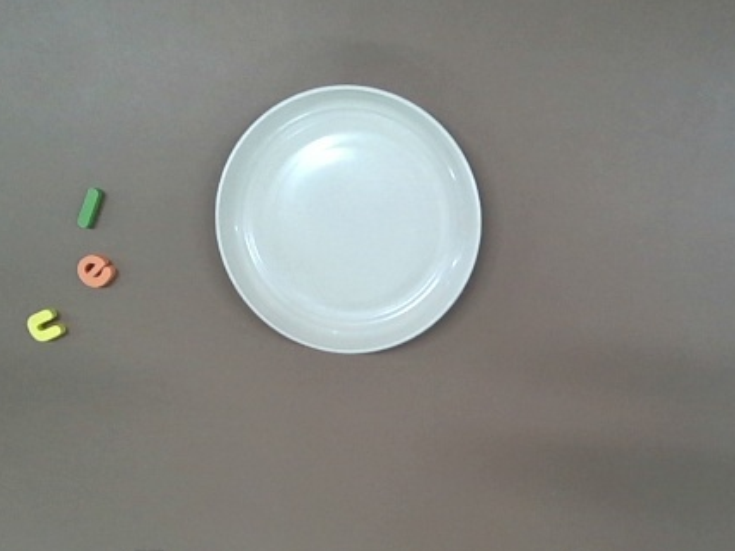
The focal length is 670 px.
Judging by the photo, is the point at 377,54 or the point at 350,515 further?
the point at 350,515

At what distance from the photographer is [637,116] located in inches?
19.71

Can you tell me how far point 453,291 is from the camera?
20.04 inches

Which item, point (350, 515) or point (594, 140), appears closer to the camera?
point (594, 140)

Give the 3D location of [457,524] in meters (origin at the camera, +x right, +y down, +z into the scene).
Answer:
(0.077, 0.214, 0.553)

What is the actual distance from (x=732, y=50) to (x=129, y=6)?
1.471ft

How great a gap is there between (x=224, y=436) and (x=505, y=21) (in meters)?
0.396

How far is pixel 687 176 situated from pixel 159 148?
0.407 metres

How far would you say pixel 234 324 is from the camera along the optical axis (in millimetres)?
547

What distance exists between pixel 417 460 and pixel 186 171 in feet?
0.976

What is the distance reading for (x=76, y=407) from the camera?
1.862ft

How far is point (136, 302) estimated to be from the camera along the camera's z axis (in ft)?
1.808

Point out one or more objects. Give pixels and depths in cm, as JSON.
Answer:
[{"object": "beige plate", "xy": [348, 219], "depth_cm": 52.4}]

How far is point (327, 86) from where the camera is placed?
493mm

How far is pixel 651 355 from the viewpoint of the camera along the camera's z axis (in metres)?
0.522

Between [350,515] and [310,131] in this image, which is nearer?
[310,131]

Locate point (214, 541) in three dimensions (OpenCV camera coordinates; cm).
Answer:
(-13.4, 23.3, 57.4)

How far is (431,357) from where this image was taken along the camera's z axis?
0.537m
